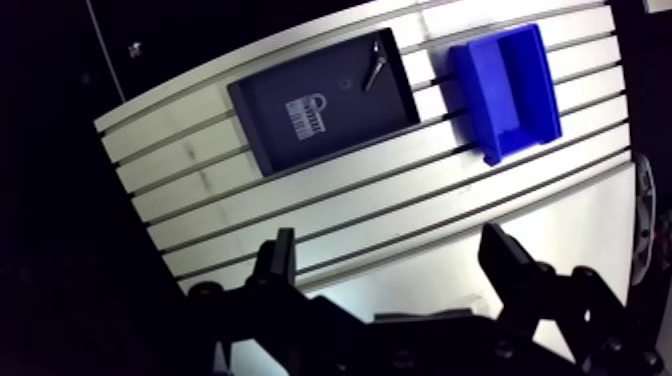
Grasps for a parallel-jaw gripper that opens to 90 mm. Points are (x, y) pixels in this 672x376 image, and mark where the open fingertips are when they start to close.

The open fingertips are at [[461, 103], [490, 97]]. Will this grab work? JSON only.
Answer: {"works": true}

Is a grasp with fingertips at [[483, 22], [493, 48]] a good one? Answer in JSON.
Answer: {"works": true}

